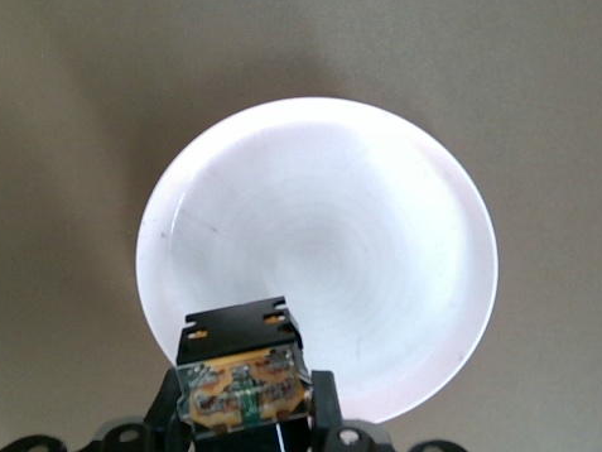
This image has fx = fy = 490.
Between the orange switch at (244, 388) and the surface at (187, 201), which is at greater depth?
the surface at (187, 201)

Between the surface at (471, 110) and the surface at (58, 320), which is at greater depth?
the surface at (58, 320)

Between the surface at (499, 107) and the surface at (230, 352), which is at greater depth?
the surface at (499, 107)

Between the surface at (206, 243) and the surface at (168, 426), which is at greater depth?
the surface at (206, 243)

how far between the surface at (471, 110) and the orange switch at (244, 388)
7.0 in

